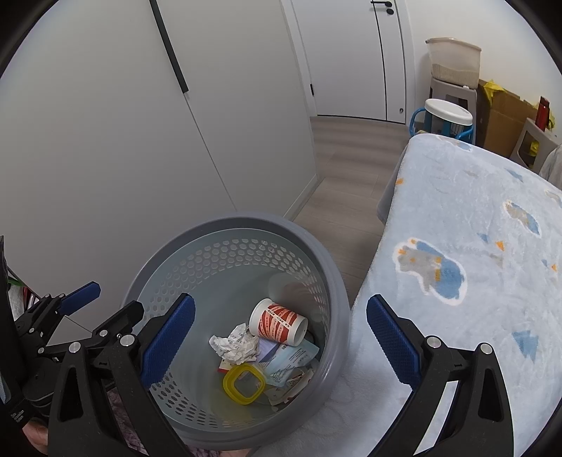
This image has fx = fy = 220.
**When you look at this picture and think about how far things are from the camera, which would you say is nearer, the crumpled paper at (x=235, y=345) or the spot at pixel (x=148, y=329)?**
The spot at pixel (x=148, y=329)

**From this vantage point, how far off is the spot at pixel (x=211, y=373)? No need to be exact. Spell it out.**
Thirteen inches

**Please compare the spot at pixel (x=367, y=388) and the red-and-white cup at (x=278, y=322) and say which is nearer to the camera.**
The spot at pixel (x=367, y=388)

